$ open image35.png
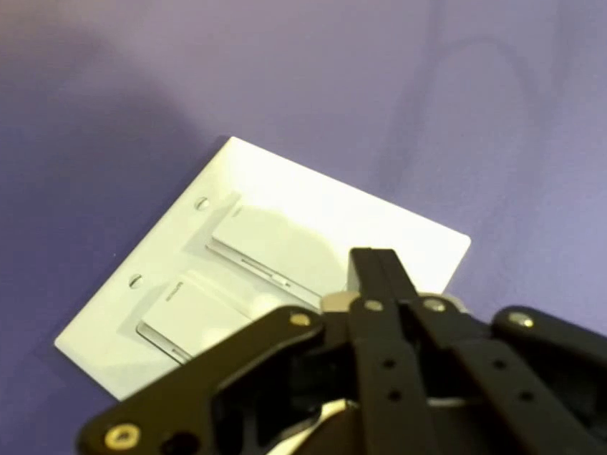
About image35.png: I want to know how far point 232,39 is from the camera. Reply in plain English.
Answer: Depth: 0.300 m.
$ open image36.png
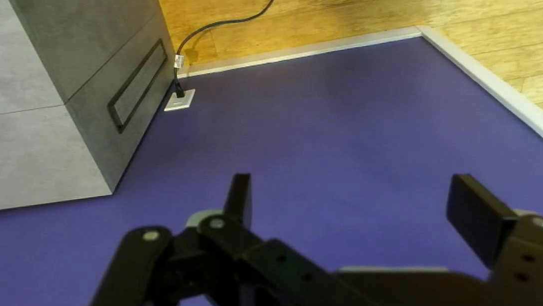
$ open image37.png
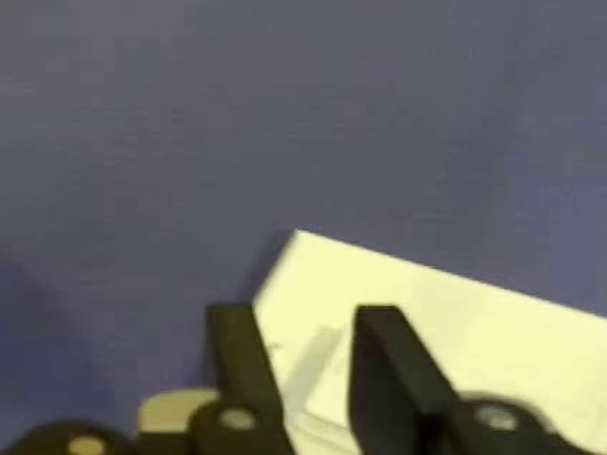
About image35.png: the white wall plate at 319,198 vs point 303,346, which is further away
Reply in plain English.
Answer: The white wall plate at 319,198 is the more distant one.
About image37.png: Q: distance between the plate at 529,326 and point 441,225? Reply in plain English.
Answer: I'd say 0.041 m.
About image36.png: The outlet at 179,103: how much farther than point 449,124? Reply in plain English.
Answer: Around 0.382 m, I think.
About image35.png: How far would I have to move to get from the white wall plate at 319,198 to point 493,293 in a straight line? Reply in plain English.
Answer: The distance is about 0.081 m.
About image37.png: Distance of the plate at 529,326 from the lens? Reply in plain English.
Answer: 0.275 m or so.
